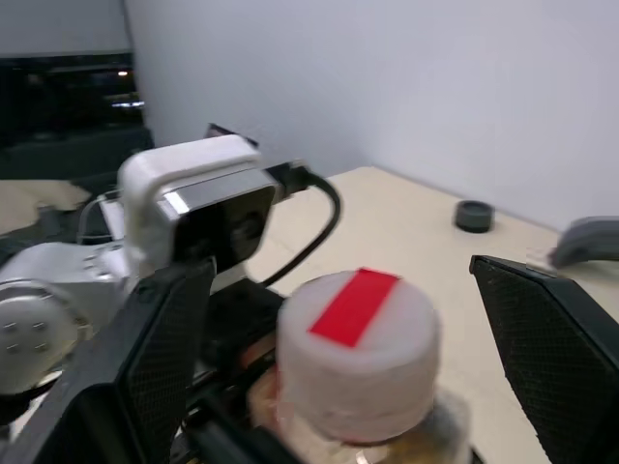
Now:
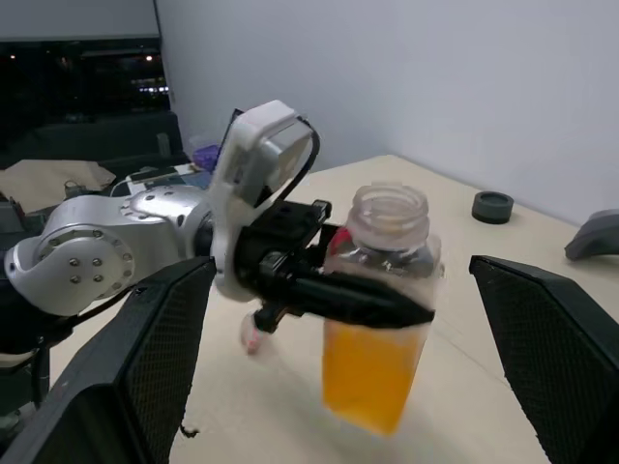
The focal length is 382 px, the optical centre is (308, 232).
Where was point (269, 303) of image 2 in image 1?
moved
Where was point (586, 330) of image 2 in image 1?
on the gripper
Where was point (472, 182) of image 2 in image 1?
[454, 191]
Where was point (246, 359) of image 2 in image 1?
hidden
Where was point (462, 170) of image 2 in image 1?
[442, 179]
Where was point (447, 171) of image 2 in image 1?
[427, 180]
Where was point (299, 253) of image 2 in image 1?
moved
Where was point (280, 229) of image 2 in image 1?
moved
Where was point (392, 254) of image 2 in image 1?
moved
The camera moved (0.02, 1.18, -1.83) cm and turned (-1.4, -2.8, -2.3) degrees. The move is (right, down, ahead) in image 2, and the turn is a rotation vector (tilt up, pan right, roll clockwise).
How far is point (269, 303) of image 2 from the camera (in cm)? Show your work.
Same point in image 1: it moved, so can't triangulate
Estimated depth ≈ 21.0 cm
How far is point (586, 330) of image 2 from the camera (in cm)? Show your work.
Same point in image 1: it moves with the camera, so can't triangulate
Estimated depth ≈ 6.4 cm
